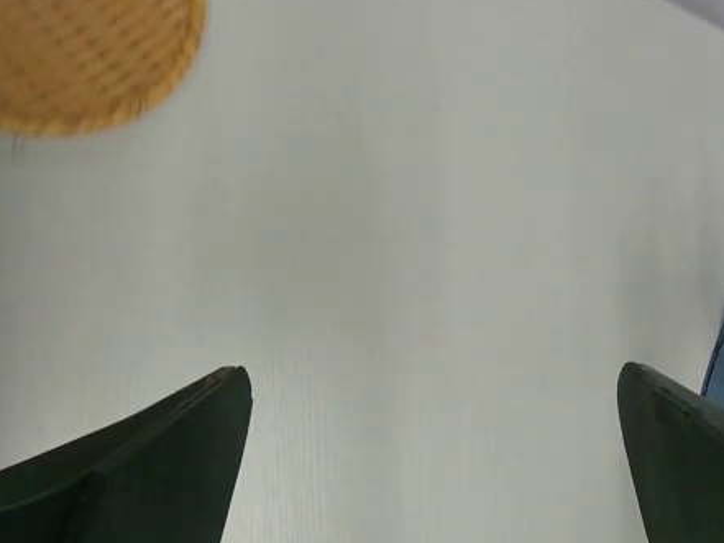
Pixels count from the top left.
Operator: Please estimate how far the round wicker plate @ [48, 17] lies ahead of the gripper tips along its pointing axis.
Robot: 24.9 centimeters.
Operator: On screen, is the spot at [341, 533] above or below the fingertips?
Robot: Below.
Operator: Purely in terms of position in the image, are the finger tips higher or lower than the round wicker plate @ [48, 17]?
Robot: Lower.
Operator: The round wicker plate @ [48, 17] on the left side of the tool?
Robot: Yes.
